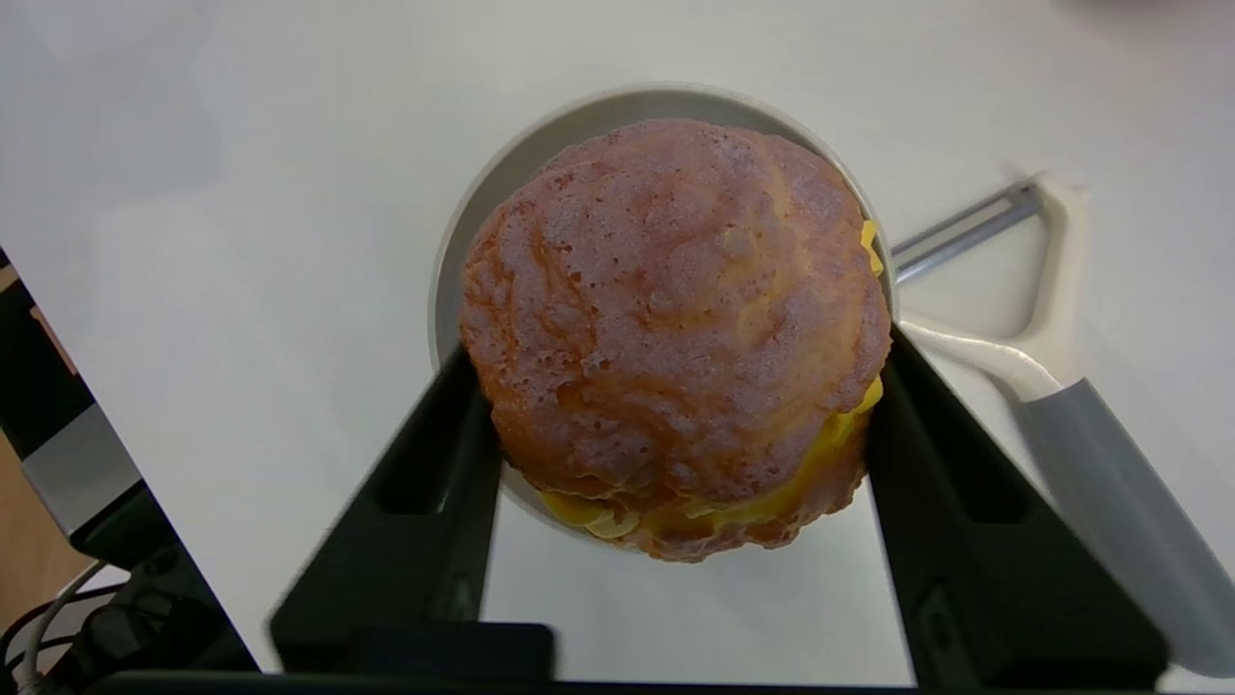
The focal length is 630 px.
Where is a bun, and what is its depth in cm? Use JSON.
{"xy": [675, 329], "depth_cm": 8.6}
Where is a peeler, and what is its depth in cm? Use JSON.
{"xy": [1051, 385], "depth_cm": 19.2}
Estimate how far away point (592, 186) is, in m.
0.095
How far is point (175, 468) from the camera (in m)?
0.220
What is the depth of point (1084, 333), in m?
0.206
